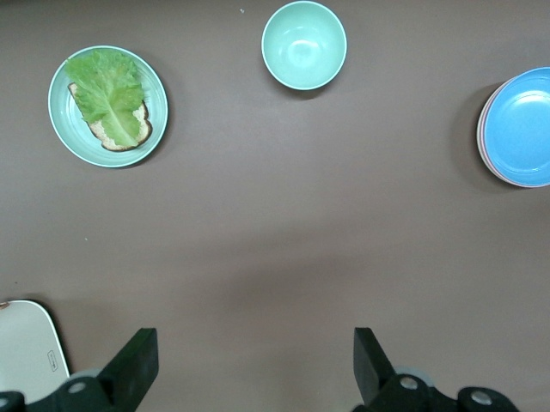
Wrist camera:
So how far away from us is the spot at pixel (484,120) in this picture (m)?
0.566 m

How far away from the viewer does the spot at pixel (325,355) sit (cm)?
64.9 cm

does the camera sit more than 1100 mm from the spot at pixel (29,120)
no

